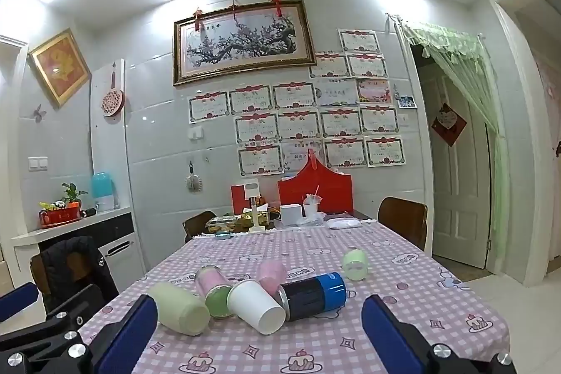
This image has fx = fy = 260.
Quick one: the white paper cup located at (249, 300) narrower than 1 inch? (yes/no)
no
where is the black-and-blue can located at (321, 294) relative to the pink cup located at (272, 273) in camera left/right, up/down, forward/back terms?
right: 3.0 inches, down: 0.6 inches and back: 4.3 inches
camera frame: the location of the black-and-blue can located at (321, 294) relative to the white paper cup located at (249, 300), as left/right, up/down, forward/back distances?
right: 4.7 inches, up: 0.3 inches and back: 0.0 inches
